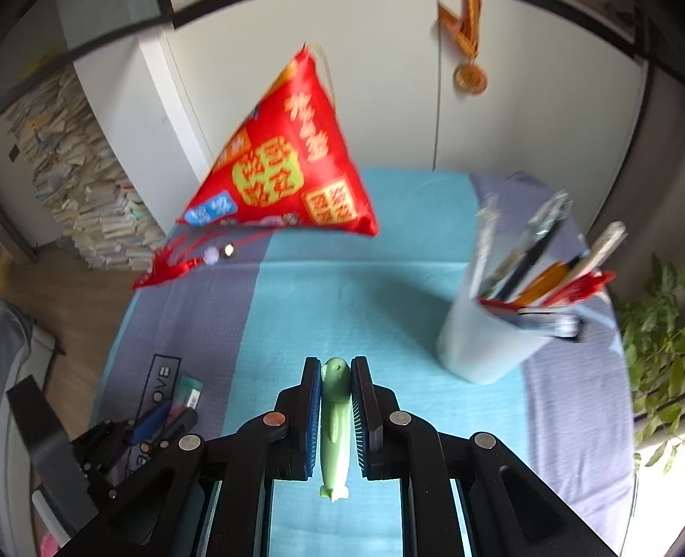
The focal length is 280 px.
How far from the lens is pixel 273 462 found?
62 millimetres

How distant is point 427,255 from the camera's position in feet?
0.903

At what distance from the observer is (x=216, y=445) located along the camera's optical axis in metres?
0.062

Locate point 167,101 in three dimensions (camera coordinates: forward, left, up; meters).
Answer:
(0.412, 0.363, 0.380)

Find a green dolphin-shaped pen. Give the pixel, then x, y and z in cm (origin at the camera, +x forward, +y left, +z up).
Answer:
(334,418), at (10.2, 0.3, -5.6)

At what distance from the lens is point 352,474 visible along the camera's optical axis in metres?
0.164

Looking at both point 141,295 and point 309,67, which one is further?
point 141,295

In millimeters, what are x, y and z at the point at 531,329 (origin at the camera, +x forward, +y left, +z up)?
(113, -94, -24)

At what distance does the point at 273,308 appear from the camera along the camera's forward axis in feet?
0.841

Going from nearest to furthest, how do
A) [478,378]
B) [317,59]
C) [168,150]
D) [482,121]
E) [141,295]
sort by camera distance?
[478,378], [141,295], [317,59], [482,121], [168,150]

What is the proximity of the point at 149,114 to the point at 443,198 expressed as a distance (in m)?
0.607

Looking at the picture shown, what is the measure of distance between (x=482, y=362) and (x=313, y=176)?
0.208m

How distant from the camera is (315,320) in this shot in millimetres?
245

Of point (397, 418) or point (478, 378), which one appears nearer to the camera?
point (397, 418)

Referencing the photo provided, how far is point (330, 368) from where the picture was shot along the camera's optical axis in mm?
113

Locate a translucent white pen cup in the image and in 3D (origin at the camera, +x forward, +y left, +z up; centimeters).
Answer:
[486, 340], at (14.4, -8.4, -3.5)

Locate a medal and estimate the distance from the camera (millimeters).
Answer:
(470, 76), 371 millimeters

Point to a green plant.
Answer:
[662,318]

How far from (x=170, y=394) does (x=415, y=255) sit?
28.0 centimetres

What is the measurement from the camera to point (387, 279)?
0.262 meters

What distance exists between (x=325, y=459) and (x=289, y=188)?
0.221 m
